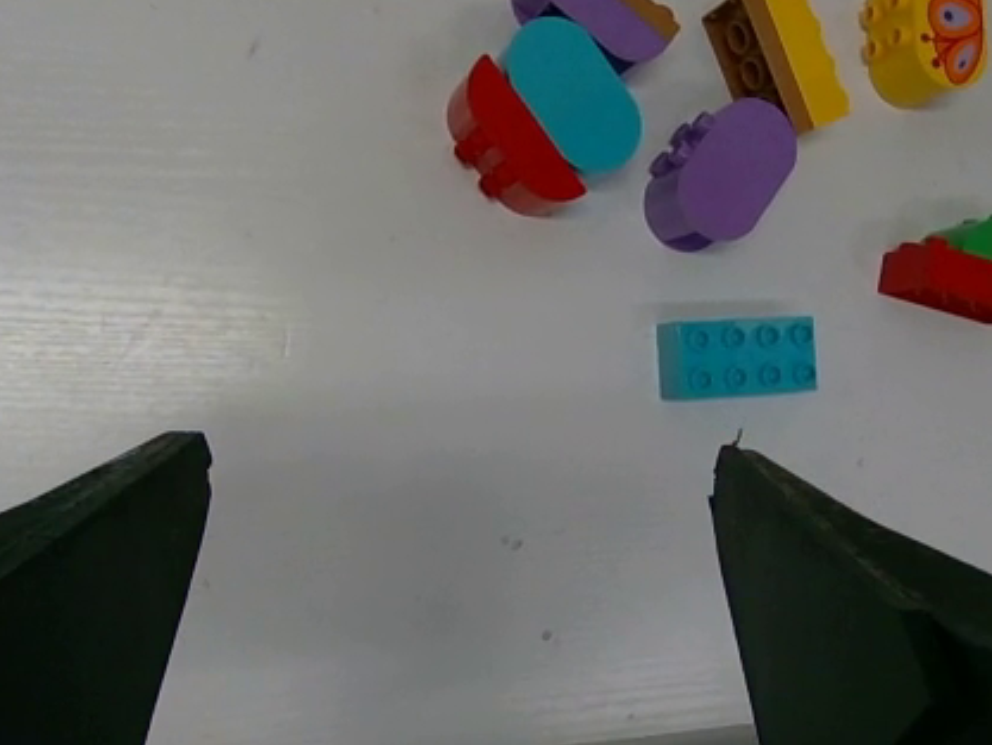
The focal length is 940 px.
Which direction, left or right as seen in the image, should the cyan rectangular studded brick at x=733, y=355 be nudged to get it farther from the red studded plastic brick at x=933, y=277? Answer: left
From the camera's view, to catch the cyan rectangular studded brick at x=733, y=355 before it topples sideways into the red studded plastic brick at x=933, y=277, put the support on its right or left side? Answer: right
